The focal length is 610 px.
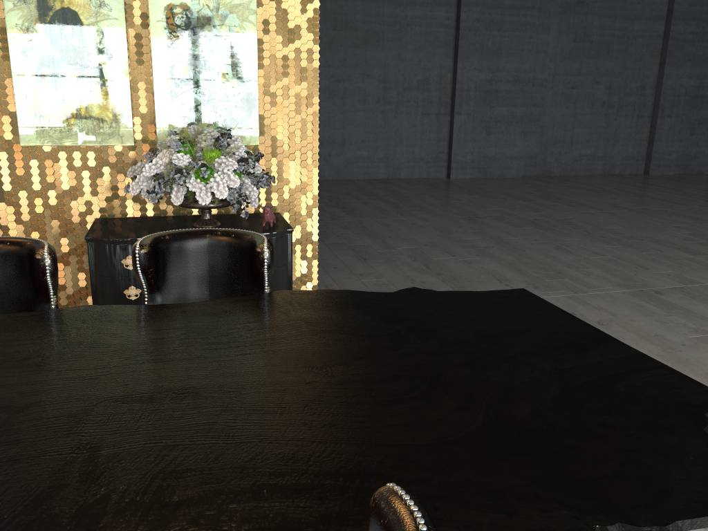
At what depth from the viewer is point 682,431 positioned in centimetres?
133

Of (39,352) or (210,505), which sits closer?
(210,505)

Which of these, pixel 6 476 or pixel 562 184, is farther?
pixel 562 184

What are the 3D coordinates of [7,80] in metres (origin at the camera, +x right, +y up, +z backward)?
(-2.24, 1.15, -3.96)

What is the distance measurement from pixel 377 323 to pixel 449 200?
8.04m

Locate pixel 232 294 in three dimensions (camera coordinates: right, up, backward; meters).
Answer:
(-0.46, -0.14, -2.34)

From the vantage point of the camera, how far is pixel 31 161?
411 centimetres

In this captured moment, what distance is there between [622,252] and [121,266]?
5228 millimetres

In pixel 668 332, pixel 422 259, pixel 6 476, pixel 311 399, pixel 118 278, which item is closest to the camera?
pixel 6 476

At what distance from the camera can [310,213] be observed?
4.75 meters

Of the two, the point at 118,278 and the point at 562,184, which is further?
the point at 562,184

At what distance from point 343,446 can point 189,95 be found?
11.6 feet

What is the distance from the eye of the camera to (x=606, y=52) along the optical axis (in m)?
12.6

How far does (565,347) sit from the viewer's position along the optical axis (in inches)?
69.4

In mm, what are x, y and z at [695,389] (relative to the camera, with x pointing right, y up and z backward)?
(849, -324, -1522)

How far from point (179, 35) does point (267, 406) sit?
3449 mm

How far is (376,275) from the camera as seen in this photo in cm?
563

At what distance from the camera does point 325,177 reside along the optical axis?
11.7 m

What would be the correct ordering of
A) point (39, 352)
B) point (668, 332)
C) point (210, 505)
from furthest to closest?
point (668, 332), point (39, 352), point (210, 505)

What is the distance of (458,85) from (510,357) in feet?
35.4

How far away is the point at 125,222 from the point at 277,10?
71.3 inches

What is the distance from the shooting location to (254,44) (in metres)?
4.29

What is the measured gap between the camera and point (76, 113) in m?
4.09
